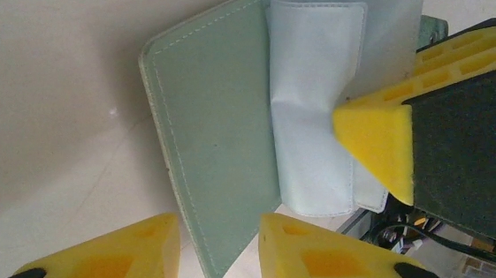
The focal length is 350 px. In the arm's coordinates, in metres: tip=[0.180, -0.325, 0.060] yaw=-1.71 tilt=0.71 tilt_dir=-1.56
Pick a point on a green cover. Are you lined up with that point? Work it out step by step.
Green cover: pixel (204, 69)
Going straight down, the gripper lands at: (139, 168)
Offset right in the picture ≈ 0.024 m
Offset up in the picture ≈ 0.034 m
Picture right, in the arm's axes = (cos(yaw), sin(yaw)) = (cos(-1.71), sin(-1.71)) = (-0.139, -0.990)
Picture up, in the arm's axes = (-sin(yaw), cos(yaw)) = (0.990, -0.139)
Move = offset right · picture right + offset up · picture up = 0.024 · (-0.139, -0.990) + 0.034 · (0.990, -0.139) = (0.030, -0.028) m
Goal = tip + move = (0.180, -0.325) + (0.030, -0.028) = (0.210, -0.353) m
Length of the move = √(0.030² + (-0.028)²) = 0.041 m
Lined up (within 0.02 m)? 0.041 ≥ 0.02, so no
